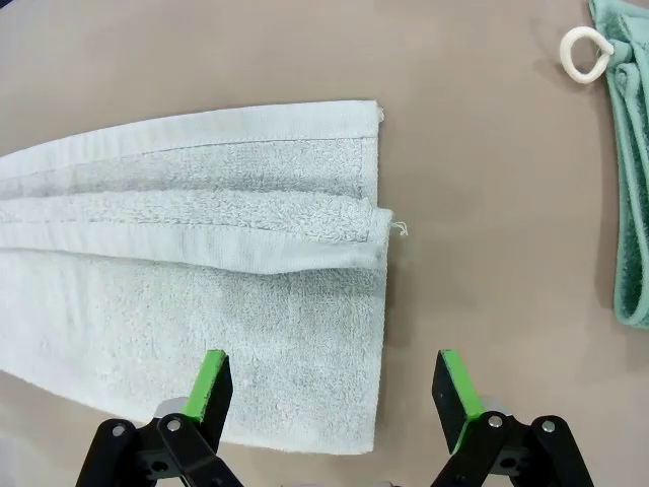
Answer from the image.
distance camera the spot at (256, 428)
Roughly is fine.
About 19 centimeters.
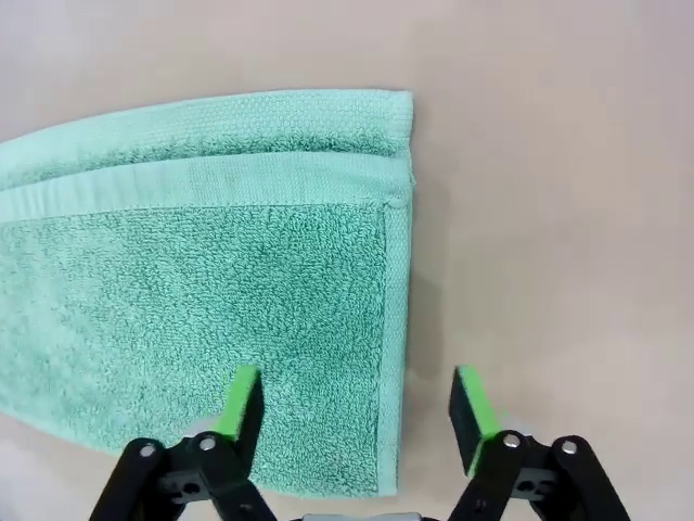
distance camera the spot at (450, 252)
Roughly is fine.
About 15 centimeters.
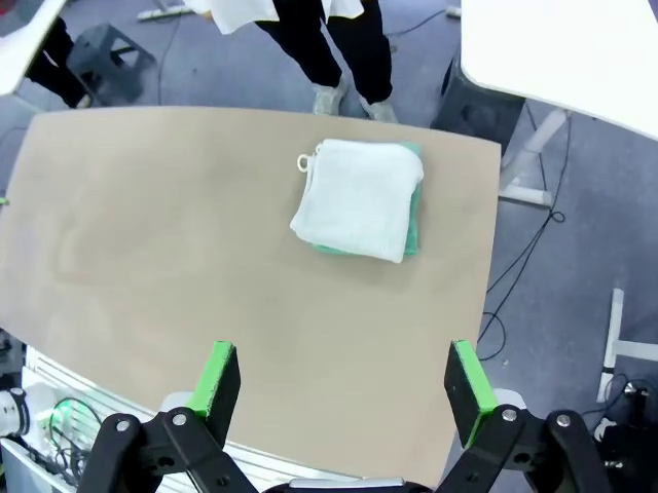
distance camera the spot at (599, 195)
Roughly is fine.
About 138 centimeters.
